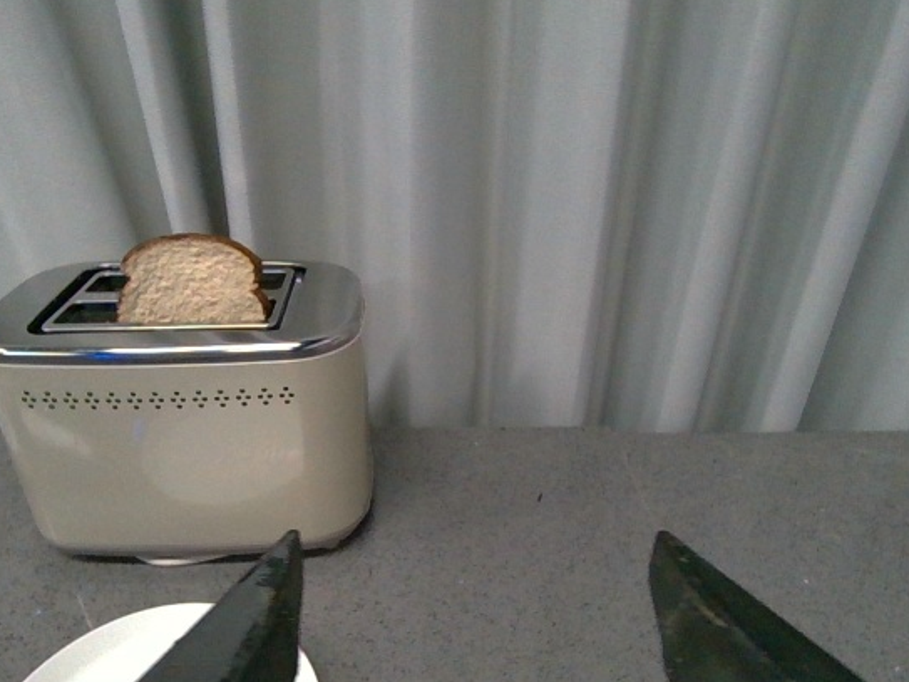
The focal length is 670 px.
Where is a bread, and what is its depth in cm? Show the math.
Location: (195, 282)
Edges: (125, 277), (260, 284)
Size in the image = √((260 − 125)² + (284 − 277)²) = 135 px
Physical size ≈ 9.0 cm
Depth = focal length × physical size ÷ size in the image = 670 × 9.0 ÷ 135 = 44.7 cm
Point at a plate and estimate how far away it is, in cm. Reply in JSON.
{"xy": [84, 679], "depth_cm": 40.7}
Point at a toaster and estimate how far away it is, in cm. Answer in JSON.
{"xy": [176, 408], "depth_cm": 41.7}
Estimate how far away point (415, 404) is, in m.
0.662
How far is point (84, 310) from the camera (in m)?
0.459
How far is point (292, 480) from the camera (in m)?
0.456
